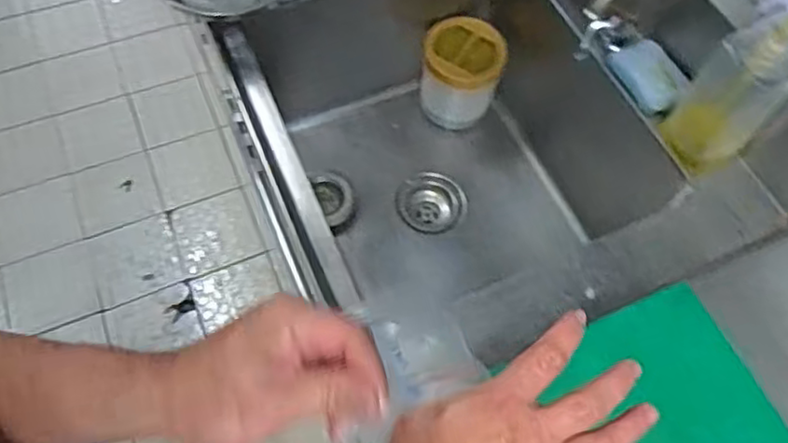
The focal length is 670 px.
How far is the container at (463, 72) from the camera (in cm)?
132.8
